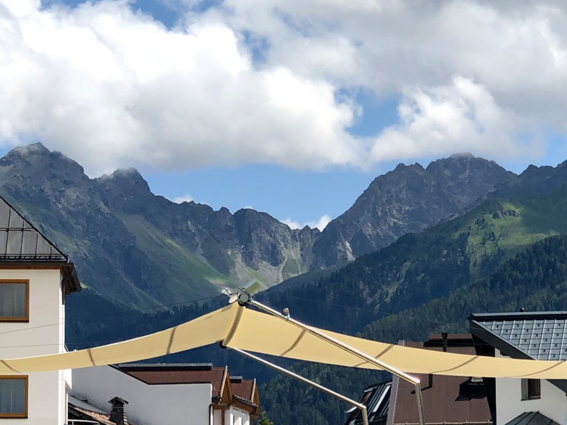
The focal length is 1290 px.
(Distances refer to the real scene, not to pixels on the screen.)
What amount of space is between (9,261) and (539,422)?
1526 cm

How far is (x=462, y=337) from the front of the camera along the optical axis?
175ft

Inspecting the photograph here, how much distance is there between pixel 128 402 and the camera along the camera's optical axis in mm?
49508

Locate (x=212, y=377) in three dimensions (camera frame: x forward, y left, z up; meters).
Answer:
(56.57, 3.14, -7.28)

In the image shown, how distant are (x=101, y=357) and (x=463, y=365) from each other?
18.8ft

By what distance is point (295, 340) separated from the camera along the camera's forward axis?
19395mm

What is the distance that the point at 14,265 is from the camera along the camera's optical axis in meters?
36.3

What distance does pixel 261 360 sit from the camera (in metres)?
24.1

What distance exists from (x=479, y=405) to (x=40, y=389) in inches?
677

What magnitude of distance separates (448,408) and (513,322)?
41.6ft

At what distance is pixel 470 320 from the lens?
34238mm

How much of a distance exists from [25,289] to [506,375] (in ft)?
63.5

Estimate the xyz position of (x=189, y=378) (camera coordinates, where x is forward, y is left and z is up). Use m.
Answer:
(54.55, 3.99, -7.05)

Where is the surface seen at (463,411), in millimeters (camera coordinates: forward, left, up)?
(45561, -6345, -7035)

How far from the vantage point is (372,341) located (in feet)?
61.8

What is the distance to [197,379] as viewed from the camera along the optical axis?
54.5 metres

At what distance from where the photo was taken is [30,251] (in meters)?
36.6
